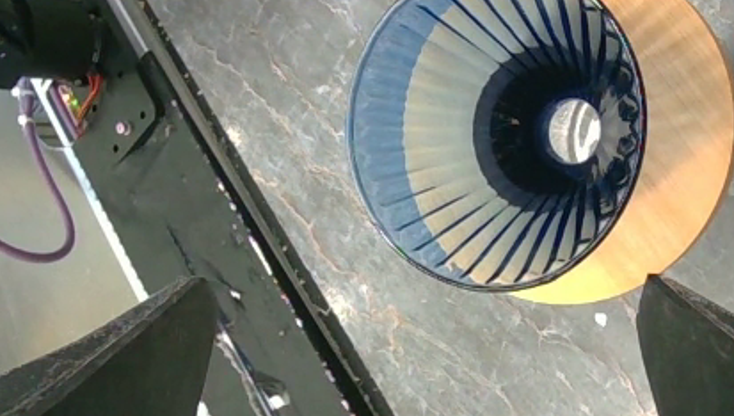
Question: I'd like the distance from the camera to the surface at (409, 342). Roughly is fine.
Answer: 47 cm

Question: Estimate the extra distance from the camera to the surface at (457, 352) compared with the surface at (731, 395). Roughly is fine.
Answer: 35 cm

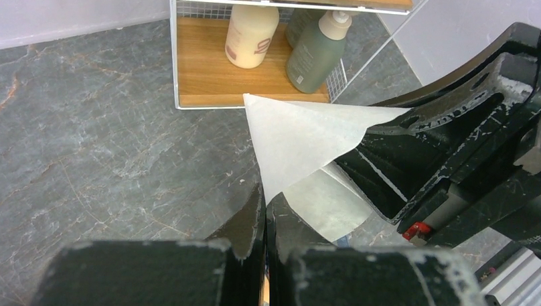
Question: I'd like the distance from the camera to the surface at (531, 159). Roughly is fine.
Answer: 9 cm

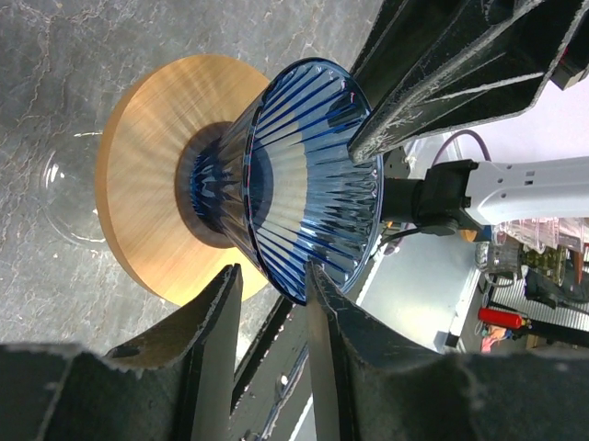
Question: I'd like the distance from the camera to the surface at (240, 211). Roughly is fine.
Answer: 13 cm

